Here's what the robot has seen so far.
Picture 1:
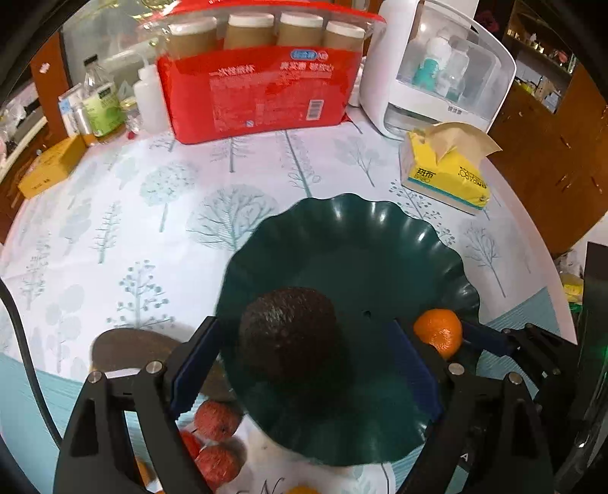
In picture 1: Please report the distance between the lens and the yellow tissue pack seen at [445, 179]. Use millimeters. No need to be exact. 255 millimetres.
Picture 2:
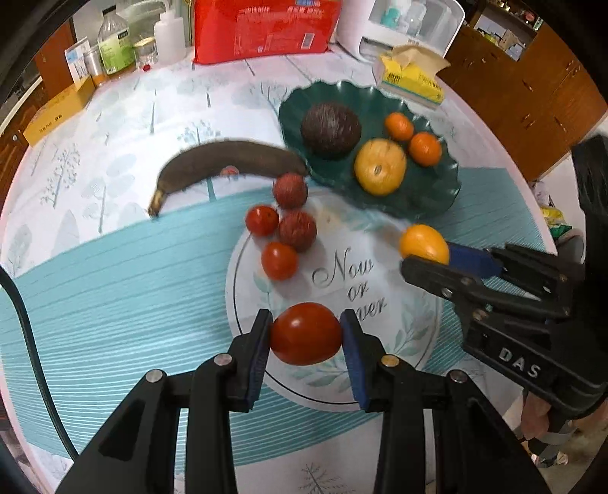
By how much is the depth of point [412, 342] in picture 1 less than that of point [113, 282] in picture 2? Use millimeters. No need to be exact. 70 millimetres.
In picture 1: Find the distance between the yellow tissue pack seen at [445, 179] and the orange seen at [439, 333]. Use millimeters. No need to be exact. 207 millimetres.
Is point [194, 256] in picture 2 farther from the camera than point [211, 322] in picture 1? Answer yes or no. Yes.
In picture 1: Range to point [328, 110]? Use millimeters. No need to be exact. 316 millimetres.
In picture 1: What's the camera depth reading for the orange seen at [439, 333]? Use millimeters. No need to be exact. 158 millimetres.
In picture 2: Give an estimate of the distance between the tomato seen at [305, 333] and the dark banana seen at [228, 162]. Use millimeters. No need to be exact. 163 millimetres.
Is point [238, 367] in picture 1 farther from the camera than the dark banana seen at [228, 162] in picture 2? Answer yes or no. No.
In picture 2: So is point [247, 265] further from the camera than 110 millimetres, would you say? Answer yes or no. Yes.
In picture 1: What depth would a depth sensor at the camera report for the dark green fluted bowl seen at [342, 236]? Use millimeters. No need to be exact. 225 millimetres.
